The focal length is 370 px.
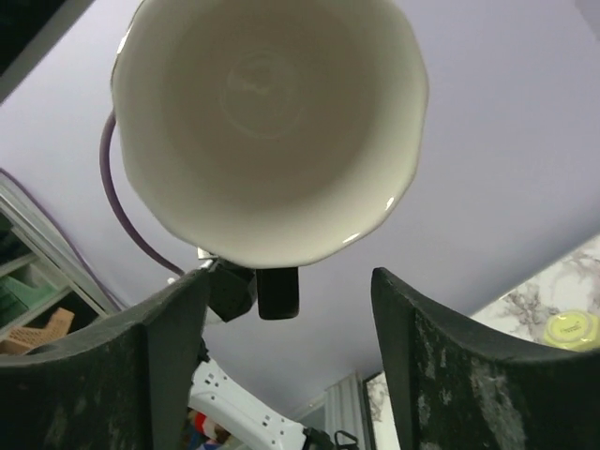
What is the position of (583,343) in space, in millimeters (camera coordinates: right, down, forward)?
(321, 133, 415)

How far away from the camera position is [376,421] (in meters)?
0.687

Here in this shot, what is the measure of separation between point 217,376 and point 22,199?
56.6cm

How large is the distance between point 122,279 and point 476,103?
2.621ft

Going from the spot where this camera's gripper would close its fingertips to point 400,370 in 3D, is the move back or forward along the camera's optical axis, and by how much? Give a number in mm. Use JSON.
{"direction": "back", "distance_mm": 49}

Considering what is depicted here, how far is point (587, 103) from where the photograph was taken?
657 millimetres

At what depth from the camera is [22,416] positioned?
5.5 cm

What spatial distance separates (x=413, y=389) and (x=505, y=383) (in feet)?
0.139

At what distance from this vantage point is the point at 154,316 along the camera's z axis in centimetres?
9.4

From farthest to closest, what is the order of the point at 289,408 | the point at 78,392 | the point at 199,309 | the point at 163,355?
the point at 289,408, the point at 199,309, the point at 163,355, the point at 78,392

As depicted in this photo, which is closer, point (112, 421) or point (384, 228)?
point (112, 421)

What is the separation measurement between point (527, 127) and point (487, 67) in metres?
0.134

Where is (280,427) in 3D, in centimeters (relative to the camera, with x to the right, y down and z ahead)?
(-3.3, 29.8, 54.5)

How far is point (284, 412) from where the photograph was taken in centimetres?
90.2

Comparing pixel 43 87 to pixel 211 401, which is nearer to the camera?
pixel 211 401

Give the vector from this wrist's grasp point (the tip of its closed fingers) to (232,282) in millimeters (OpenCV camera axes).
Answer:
(-60, 32, 197)

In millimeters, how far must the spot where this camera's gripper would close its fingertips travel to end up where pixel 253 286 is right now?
215

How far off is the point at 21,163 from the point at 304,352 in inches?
28.22

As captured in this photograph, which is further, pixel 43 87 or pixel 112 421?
pixel 43 87

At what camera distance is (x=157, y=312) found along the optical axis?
97 mm

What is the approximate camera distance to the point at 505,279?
762 millimetres

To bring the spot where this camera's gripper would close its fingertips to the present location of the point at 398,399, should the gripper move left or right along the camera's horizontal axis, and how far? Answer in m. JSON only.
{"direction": "right", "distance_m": 0.033}

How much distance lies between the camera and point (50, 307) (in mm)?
2225

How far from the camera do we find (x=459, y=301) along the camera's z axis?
2.566ft

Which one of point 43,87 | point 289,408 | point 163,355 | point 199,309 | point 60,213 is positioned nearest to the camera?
point 163,355

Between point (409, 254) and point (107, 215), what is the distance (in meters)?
0.629

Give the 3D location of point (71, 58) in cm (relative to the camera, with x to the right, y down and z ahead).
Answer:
(-42.5, -31.1, 66.7)
